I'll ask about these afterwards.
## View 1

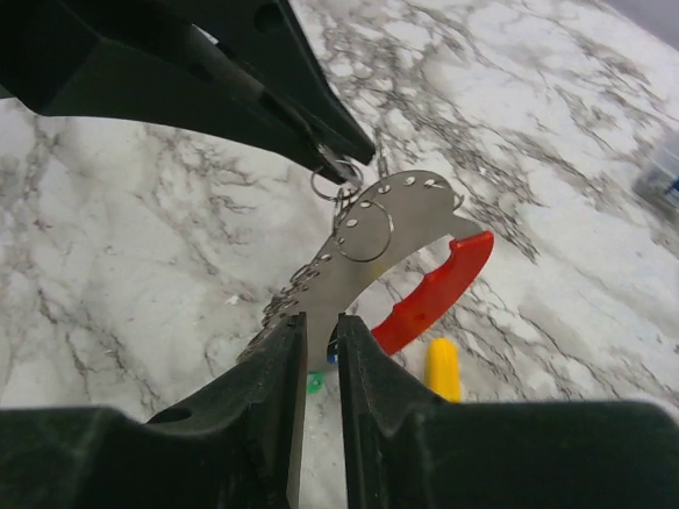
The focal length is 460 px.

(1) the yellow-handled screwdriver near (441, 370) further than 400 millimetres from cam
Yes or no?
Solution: no
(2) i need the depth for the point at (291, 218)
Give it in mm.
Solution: 337
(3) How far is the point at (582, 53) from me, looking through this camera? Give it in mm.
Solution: 481
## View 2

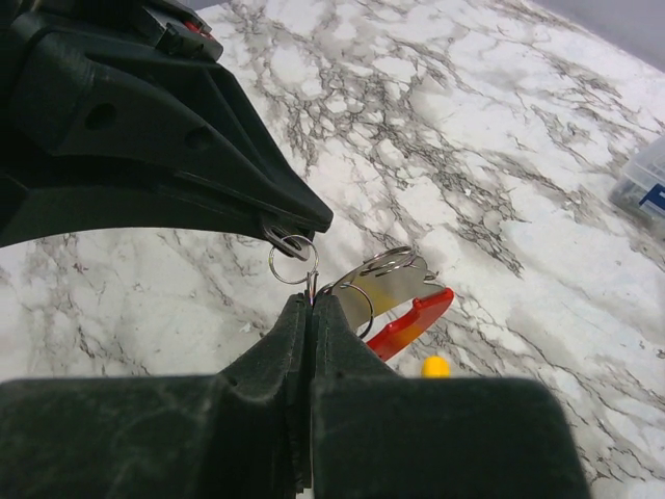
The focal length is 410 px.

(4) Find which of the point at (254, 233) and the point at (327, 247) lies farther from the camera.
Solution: point at (327, 247)
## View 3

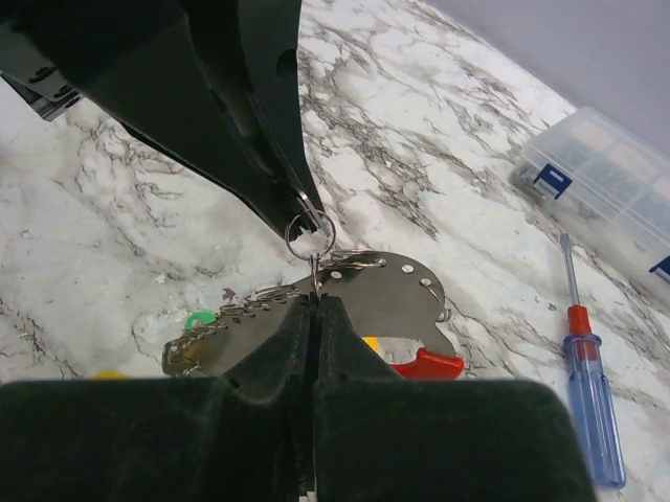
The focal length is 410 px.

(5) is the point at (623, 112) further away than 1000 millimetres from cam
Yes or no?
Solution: no
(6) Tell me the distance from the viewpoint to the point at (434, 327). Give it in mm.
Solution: 160
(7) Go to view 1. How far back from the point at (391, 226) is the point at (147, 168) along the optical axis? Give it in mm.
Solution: 180
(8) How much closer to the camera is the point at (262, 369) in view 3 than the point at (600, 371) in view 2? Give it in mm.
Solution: 191
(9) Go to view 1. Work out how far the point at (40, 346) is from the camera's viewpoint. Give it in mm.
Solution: 272
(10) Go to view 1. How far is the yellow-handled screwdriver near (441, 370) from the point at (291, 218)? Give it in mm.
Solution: 153
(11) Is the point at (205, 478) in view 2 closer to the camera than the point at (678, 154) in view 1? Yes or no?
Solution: yes
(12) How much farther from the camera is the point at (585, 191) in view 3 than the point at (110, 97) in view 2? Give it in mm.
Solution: 264
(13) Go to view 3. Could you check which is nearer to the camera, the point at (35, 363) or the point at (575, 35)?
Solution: point at (35, 363)
